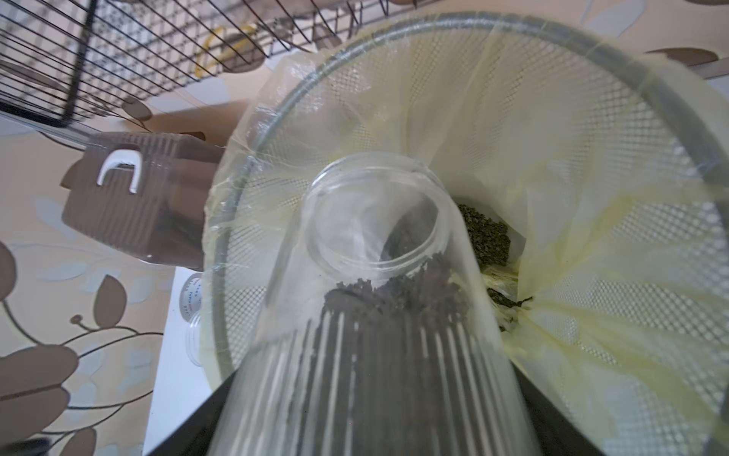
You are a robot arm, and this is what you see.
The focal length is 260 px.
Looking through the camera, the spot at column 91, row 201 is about 0.448 metres away.
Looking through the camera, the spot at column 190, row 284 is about 0.571 metres away.
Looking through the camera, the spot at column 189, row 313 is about 0.564 metres away.
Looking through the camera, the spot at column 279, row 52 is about 0.332 metres away.
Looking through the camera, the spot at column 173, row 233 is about 0.372 metres away.
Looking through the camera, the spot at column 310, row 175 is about 0.245 metres away.
